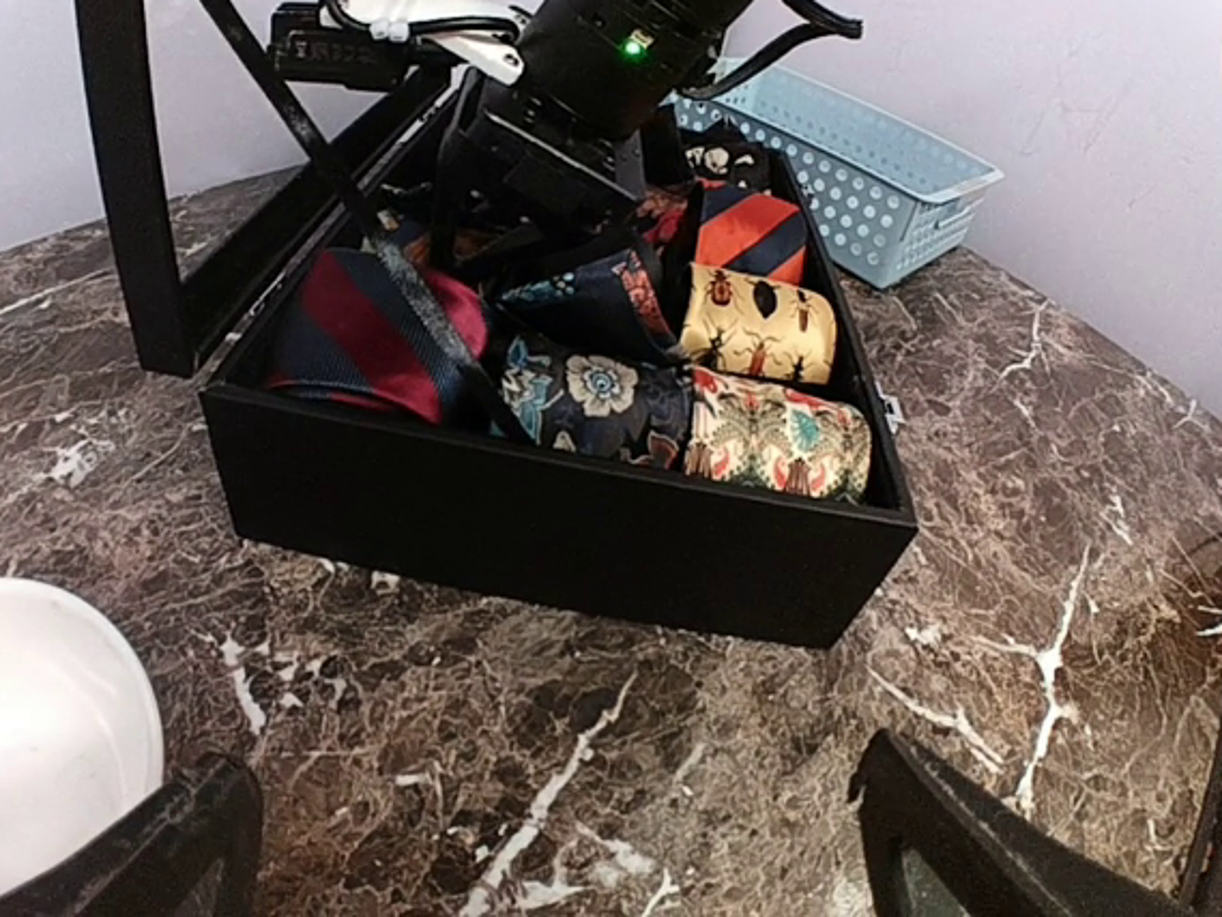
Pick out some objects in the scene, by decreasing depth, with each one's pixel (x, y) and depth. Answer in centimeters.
- light blue plastic basket: [888, 196], 46.3 cm
- rolled necktie: [722, 153], 43.8 cm
- rolled necktie: [742, 230], 37.5 cm
- rolled necktie: [735, 323], 30.6 cm
- rolled necktie: [744, 432], 25.1 cm
- black box: [452, 507], 24.1 cm
- rolled necktie: [589, 404], 23.8 cm
- rolled necktie: [351, 336], 23.7 cm

